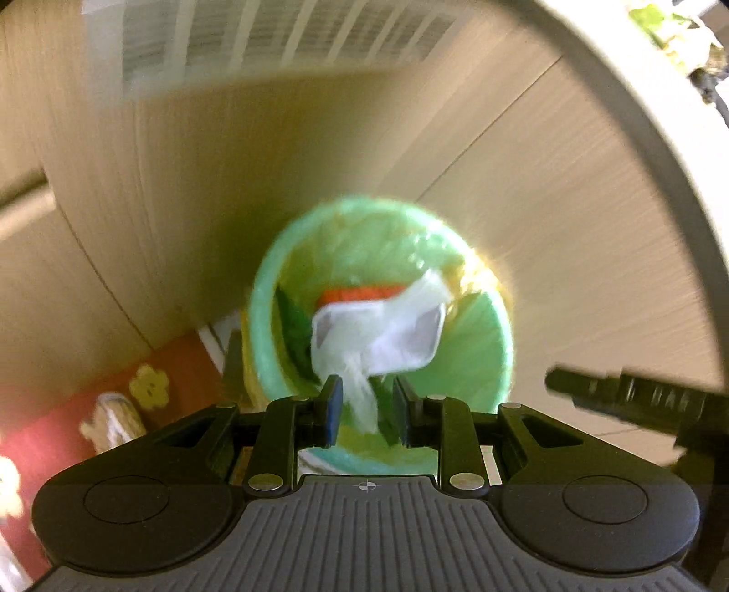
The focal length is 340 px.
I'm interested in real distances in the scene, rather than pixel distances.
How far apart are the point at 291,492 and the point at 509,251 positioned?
43.8 cm

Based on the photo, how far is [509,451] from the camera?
0.256 feet

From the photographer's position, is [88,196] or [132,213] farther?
[132,213]

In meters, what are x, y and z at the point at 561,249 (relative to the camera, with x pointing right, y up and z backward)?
(0.241, 0.064, -0.372)

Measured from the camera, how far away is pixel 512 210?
0.393 metres

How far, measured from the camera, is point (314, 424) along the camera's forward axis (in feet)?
0.322

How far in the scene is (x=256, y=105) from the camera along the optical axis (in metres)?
0.205

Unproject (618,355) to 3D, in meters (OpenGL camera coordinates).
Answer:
(0.340, -0.073, -0.367)

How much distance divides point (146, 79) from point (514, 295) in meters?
0.477

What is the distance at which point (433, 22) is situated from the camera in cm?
19.9

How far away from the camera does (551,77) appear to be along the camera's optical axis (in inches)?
10.10

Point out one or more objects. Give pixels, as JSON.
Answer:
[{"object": "white plastic tray", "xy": [397, 337]}, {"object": "green trash bin", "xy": [483, 346]}, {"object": "crumpled clear plastic film", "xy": [360, 392]}]

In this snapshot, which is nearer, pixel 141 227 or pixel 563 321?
pixel 141 227

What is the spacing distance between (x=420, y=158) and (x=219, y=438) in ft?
1.442

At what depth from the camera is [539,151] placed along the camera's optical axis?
12.68 inches

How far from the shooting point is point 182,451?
0.213ft

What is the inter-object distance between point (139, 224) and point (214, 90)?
0.134 m

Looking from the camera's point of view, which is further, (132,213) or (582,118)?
(582,118)
